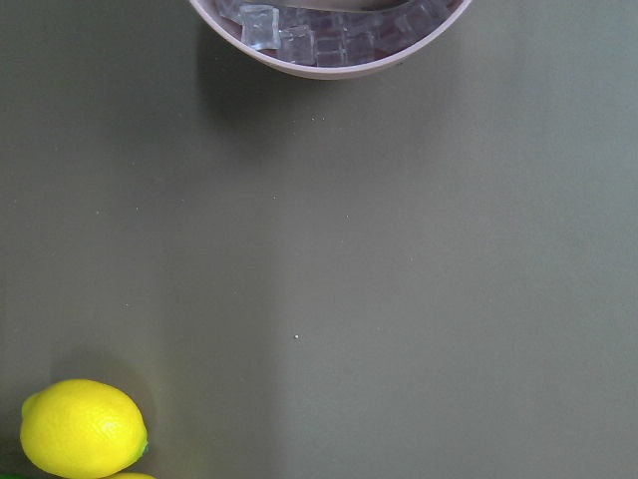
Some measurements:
lens-to-spot at (221, 69) distance:
14 inches
the spot at (124, 45) distance from lens:
14 inches
viewer distance to the spot at (400, 75):
14 inches
sensor-to-spot at (435, 347) distance:
14 inches
range to the spot at (376, 144):
14 inches
the spot at (571, 189) camera distance:
14 inches
camera-to-spot at (275, 73) distance:
14 inches
